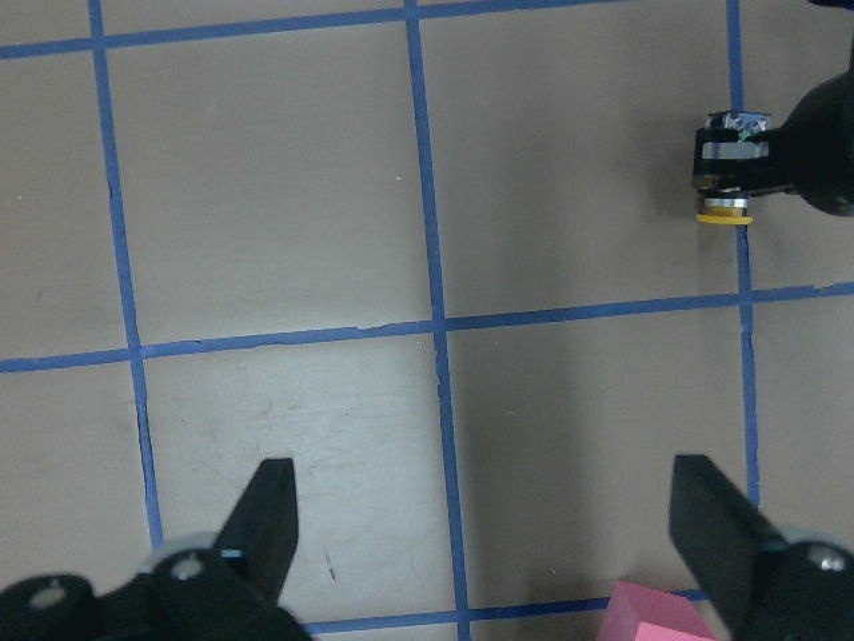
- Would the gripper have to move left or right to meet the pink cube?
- right
